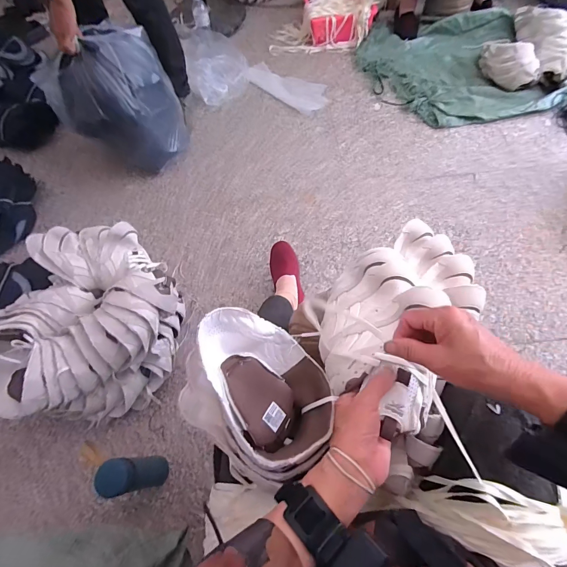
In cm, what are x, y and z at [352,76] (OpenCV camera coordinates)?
(29.5, -88.0, 140.0)

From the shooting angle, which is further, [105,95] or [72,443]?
[105,95]

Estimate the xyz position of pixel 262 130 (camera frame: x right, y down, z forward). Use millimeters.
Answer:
(-84, -606, 1302)

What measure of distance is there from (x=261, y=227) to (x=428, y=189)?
0.589 metres

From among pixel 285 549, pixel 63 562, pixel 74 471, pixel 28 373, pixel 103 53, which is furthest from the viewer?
pixel 103 53

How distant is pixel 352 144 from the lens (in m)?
1.237

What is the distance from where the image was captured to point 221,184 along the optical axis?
1182mm

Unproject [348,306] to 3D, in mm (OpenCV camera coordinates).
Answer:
(97, 34, 493)

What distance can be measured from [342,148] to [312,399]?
105.1cm

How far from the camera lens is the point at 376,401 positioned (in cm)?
35.0

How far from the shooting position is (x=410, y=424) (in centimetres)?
37.0

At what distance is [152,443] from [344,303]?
2.129ft

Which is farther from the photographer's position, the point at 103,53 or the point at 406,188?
the point at 406,188

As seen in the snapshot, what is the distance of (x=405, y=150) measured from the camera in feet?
3.980

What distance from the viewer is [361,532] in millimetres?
283

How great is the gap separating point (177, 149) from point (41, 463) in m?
1.015

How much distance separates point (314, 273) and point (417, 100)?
865 mm

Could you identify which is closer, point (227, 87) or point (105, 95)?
point (105, 95)

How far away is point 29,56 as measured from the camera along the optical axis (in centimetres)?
143.0

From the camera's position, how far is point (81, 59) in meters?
0.921

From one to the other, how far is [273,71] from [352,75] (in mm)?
342

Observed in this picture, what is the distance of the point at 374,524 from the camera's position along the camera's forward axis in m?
0.376

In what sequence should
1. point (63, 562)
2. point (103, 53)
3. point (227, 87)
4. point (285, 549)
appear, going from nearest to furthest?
1. point (285, 549)
2. point (63, 562)
3. point (103, 53)
4. point (227, 87)
